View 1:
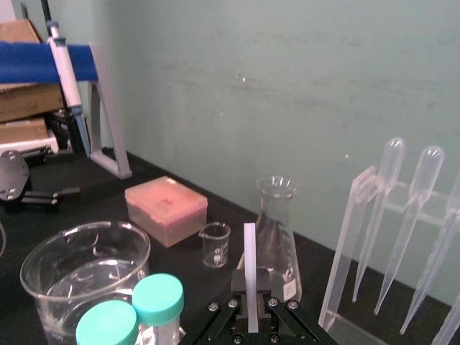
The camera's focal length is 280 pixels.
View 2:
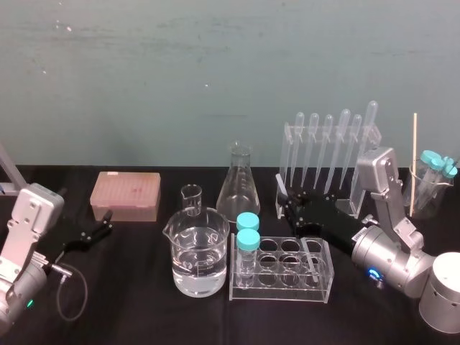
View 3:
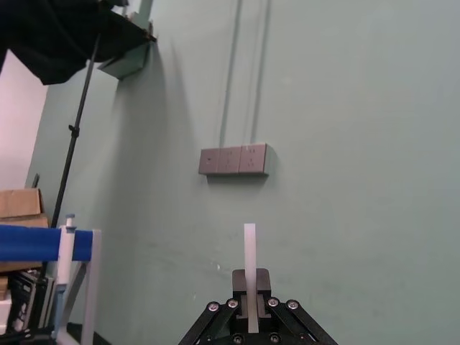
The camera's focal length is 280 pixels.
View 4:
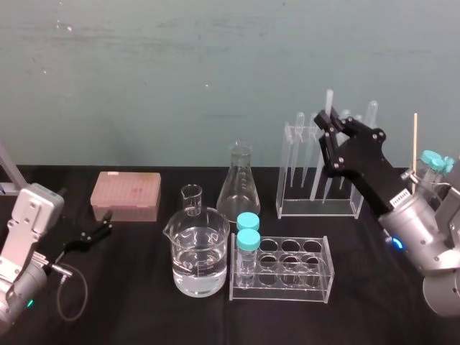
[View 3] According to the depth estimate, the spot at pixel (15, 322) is 1422 mm from the camera.
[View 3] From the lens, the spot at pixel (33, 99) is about 2313 mm away.
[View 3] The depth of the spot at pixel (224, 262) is 873 mm.
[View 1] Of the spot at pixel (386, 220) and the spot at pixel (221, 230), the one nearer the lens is the spot at pixel (221, 230).
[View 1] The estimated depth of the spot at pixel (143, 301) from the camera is 183 mm.
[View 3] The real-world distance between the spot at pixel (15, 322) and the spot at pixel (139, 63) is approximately 1454 mm.
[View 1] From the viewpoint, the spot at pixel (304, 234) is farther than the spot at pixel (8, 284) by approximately 451 mm.
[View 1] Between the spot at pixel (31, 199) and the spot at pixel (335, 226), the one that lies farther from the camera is the spot at pixel (335, 226).
